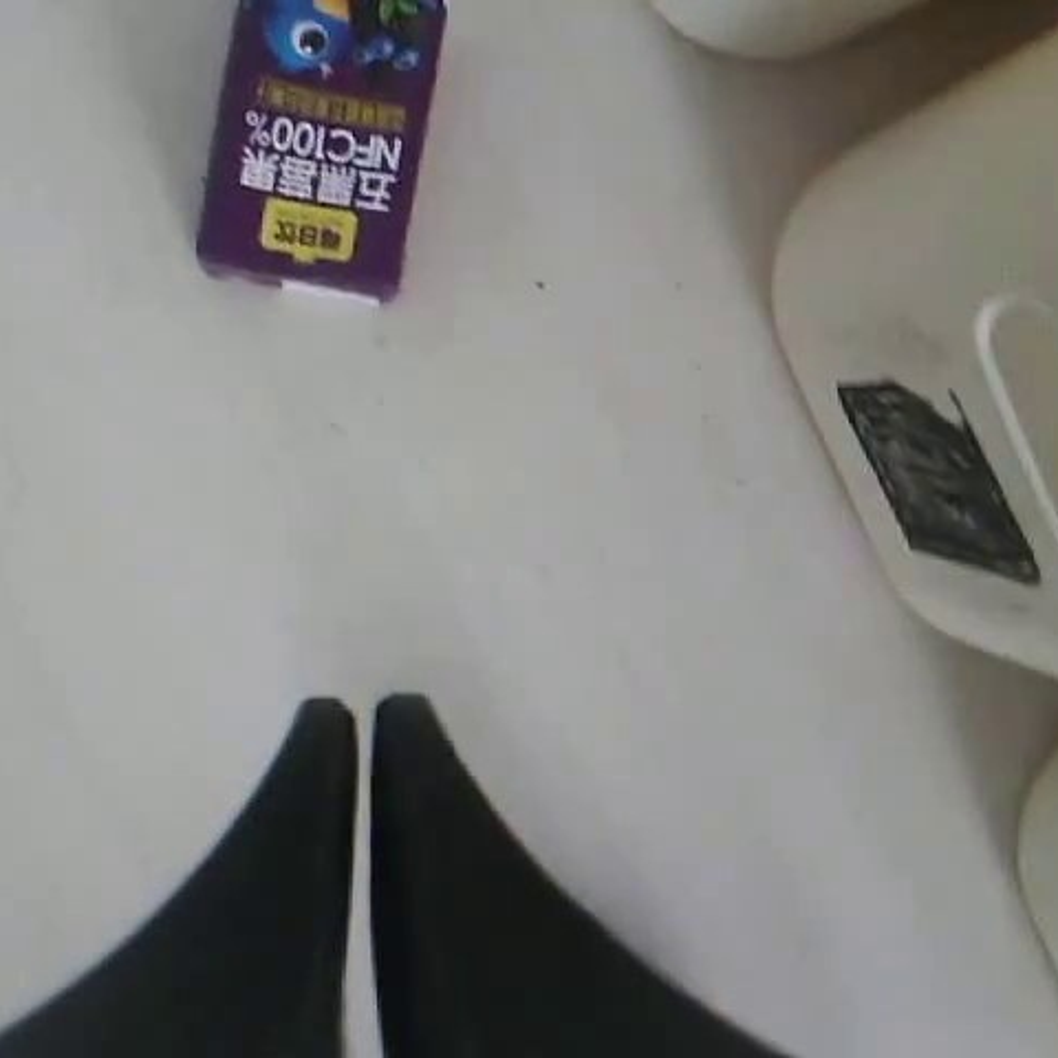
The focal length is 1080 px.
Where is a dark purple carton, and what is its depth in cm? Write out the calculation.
Location: (320, 137)
Edges: (217, 118), (422, 153)
Apparent size = √((422 - 217)² + (153 - 118)²) = 208 px
True size ≈ 4.9 cm
Distance = focal length · true size / apparent size = 1080 · 4.9 / 208 = 25.4 cm
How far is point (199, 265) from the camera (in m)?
0.290
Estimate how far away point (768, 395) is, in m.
0.310
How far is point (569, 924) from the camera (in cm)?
7.5
